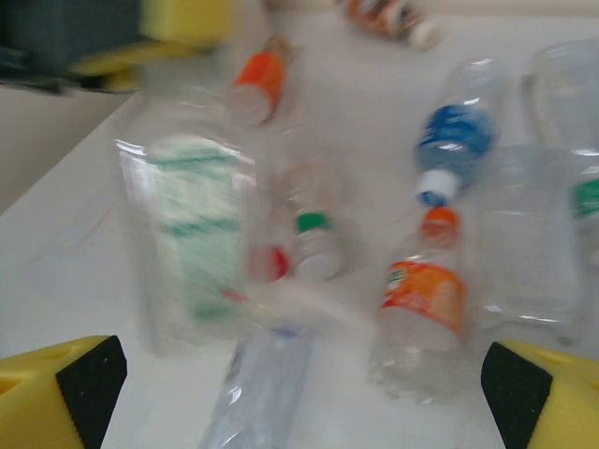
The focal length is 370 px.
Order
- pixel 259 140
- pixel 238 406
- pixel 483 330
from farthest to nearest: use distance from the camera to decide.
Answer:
pixel 259 140 > pixel 238 406 > pixel 483 330

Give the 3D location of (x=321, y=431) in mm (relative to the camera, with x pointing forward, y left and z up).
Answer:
(266, -17, -151)

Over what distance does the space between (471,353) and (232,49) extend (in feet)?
1.546

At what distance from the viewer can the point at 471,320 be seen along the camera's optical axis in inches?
11.12

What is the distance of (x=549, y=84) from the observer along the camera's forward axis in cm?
32.0

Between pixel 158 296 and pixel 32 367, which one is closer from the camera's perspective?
pixel 32 367

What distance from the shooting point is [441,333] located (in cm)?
24.0

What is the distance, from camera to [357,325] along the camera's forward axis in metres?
0.305

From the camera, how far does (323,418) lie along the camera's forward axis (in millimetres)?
271

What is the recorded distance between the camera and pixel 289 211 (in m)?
0.358

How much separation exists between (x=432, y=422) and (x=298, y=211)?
7.68 inches

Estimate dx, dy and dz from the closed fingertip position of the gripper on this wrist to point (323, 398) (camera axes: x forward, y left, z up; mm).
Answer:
(185, -18, -99)

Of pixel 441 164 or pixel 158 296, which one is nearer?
pixel 441 164

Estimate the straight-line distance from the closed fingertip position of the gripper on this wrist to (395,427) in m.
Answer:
0.205

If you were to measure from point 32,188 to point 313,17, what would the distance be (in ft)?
1.788

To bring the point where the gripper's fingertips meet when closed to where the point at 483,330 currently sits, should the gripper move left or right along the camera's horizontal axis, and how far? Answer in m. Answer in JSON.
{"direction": "right", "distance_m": 0.108}

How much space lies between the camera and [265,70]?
474mm

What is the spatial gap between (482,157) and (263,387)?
10.44 inches

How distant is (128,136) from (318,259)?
434 millimetres

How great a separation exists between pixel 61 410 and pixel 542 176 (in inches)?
13.55

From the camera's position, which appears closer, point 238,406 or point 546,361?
point 546,361

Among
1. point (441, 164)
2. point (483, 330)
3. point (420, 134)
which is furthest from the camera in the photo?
point (420, 134)

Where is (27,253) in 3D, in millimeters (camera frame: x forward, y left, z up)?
(488, 362, -38)

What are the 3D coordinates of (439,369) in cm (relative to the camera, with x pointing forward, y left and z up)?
(26.8, -10.4, -10.6)

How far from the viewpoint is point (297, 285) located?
13.48 inches

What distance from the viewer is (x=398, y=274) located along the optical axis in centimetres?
26.7

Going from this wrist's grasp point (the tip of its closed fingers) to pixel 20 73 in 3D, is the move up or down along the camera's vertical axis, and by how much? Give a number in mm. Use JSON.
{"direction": "up", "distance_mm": 84}
